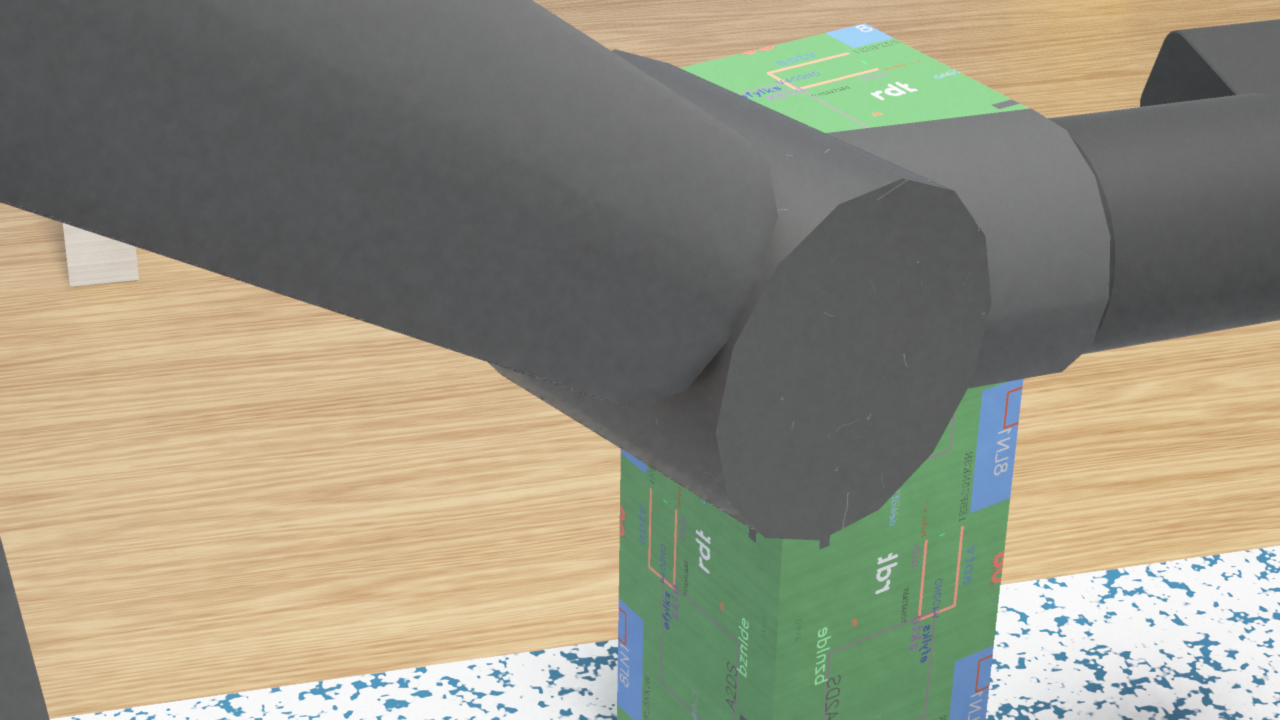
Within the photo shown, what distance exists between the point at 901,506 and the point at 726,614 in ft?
0.166

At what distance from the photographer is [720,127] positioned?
0.398m

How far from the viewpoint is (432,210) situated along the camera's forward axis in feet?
0.993

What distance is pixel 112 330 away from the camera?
2667mm

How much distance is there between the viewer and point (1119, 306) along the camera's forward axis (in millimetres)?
456

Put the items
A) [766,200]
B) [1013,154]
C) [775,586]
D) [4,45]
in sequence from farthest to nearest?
1. [775,586]
2. [1013,154]
3. [766,200]
4. [4,45]

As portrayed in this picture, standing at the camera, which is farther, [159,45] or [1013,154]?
[1013,154]

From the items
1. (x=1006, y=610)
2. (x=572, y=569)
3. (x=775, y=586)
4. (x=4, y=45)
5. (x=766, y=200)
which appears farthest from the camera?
(x=572, y=569)

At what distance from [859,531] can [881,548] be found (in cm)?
1.0

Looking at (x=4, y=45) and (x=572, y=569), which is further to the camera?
(x=572, y=569)

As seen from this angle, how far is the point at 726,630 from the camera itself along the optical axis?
57.8 cm

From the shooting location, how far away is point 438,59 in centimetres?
29.4

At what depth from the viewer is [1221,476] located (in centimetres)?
243.8

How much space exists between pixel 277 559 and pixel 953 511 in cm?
176.4

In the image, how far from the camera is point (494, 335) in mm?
347

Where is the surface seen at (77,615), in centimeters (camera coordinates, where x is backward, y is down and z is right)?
(-219.7, 23.6, -51.9)

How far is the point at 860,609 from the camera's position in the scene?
1.874ft

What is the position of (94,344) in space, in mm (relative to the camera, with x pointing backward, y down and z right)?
(-2639, -17, -604)

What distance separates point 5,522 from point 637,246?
2.079 meters

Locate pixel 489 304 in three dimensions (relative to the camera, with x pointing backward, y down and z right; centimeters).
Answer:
(-33.3, -0.8, -2.1)

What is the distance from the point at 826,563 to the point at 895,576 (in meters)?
0.025

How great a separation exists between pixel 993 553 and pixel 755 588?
6.8 cm

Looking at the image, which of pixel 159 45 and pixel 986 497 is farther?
pixel 986 497
